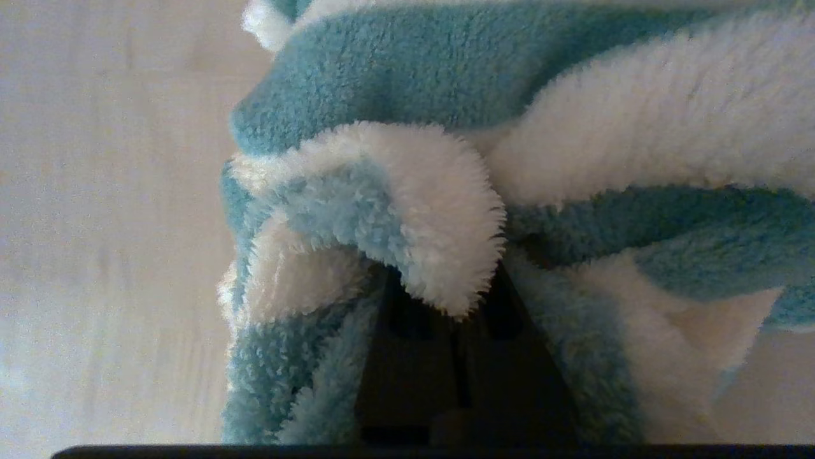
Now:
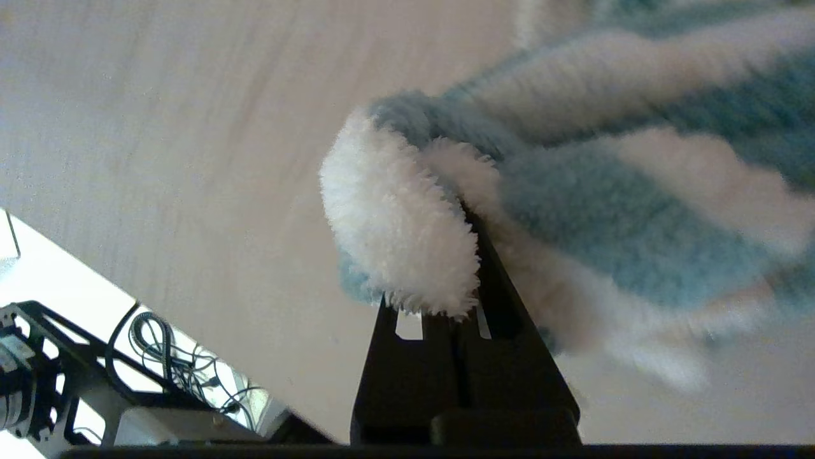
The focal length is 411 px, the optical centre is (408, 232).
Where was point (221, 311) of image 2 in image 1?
out of view
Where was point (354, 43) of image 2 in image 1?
[163, 305]
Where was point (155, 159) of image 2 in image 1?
[48, 409]
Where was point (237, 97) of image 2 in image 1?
[94, 353]
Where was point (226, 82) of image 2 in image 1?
[85, 340]
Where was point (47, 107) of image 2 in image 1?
out of view
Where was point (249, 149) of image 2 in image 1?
[109, 401]
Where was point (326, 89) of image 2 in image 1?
[152, 347]
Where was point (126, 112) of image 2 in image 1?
[23, 366]
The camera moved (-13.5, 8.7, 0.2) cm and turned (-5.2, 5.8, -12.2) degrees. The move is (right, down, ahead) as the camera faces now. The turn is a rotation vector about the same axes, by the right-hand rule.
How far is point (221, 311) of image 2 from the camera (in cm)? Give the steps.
Match in image 1: out of view, so can't triangulate
Estimated depth ≈ 25.2 cm
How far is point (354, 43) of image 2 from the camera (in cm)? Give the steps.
Match in image 1: (163, 305)
Lens distortion: small
Corrected for the turn = (163, 305) rotated by (5.2, -5.8, 12.2) degrees = (98, 210)
Shift in x = 98 − 354 = -256 px
Pixels from centre = 98 − 408 = -310 px
Depth = (focal length × move right − pixels from centre × move ahead) / shift = (411 × (-13.5) − (-310) × 0.2) / (-256) = (-5548.5 − (-62)) / (-256) = -5486.5 / (-256) = 21.4 cm
